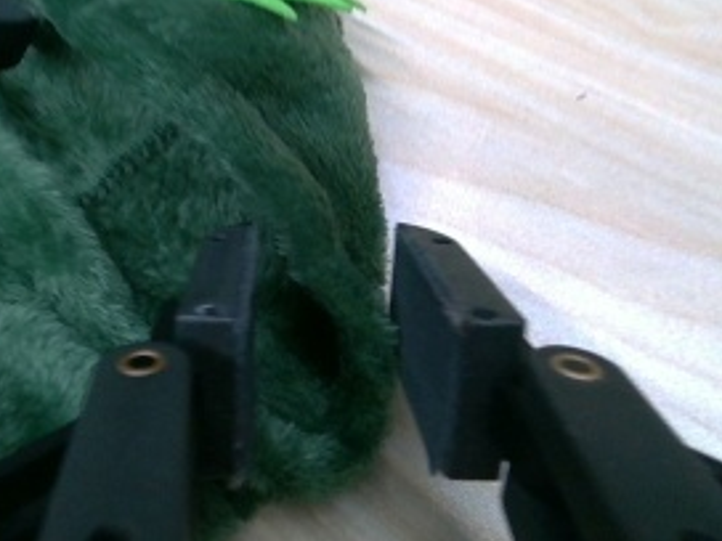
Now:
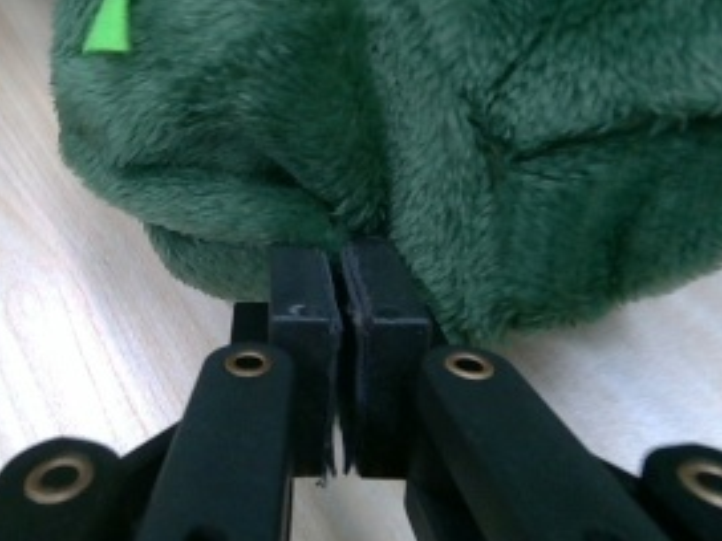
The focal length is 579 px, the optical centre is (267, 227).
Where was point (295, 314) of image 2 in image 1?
on the gripper
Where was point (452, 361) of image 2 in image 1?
on the gripper
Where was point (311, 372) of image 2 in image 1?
on the gripper
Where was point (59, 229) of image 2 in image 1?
out of view
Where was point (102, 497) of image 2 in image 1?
on the gripper
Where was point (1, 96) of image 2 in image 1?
out of view
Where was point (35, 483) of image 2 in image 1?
on the gripper
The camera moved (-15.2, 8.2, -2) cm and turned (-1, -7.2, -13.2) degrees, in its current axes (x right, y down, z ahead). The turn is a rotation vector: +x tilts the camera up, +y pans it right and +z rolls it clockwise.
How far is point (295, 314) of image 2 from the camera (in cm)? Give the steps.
Same point in image 1: it moves with the camera, so can't triangulate
Estimated depth ~ 7.5 cm
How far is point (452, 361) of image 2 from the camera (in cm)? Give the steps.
Same point in image 1: it moves with the camera, so can't triangulate
Estimated depth ~ 6.9 cm
